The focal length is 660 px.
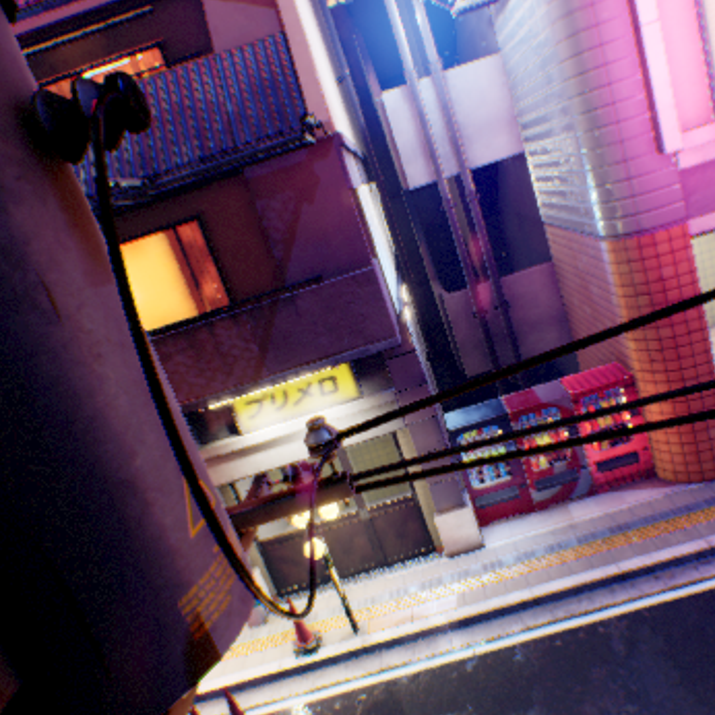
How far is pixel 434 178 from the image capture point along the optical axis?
48.5ft

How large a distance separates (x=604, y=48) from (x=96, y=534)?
10.3 metres

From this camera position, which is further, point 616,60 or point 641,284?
point 641,284

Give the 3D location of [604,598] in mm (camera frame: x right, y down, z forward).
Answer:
(3708, 3610, 9529)

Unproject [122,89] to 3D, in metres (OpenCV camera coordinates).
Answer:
(-0.45, -0.51, 1.33)

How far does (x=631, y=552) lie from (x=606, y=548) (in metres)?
0.41

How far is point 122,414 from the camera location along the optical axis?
1.42 m

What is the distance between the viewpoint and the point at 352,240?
953 centimetres

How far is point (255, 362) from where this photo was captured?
994 cm

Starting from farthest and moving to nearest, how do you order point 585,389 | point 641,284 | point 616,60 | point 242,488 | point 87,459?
point 242,488 → point 585,389 → point 641,284 → point 616,60 → point 87,459

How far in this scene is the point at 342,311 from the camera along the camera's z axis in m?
9.67

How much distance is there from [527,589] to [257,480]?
804cm

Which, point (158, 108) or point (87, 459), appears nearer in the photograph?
point (87, 459)

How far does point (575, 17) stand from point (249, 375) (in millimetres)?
7071

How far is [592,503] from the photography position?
11660 mm

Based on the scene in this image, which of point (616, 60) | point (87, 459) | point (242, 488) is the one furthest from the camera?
point (242, 488)

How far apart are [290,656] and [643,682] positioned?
5.41 m

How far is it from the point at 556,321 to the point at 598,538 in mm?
6227

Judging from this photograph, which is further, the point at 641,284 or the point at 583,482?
the point at 583,482

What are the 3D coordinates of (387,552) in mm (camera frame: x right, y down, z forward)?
(575, 3565, 11907)

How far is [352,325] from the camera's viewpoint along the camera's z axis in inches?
382

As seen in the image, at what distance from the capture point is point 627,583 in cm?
964

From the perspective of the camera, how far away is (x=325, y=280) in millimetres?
9694
